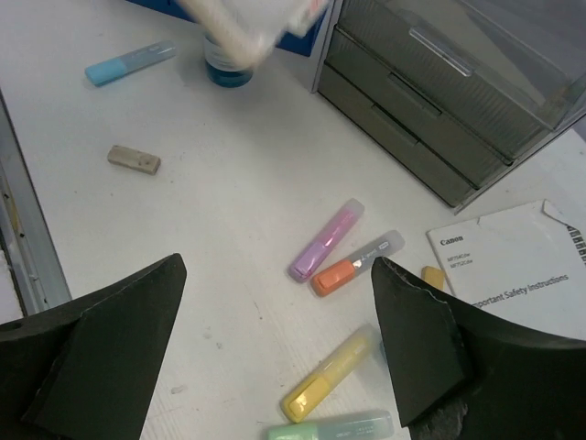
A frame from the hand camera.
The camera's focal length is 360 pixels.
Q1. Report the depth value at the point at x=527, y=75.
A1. 0.292 m.

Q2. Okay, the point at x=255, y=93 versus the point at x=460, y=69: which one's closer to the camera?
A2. The point at x=460, y=69.

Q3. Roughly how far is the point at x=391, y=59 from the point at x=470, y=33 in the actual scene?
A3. 0.084 m.

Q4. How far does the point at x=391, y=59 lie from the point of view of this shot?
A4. 0.373 m.

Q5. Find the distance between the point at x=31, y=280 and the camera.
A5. 0.349 m.

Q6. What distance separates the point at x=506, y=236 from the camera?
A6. 0.438 m.

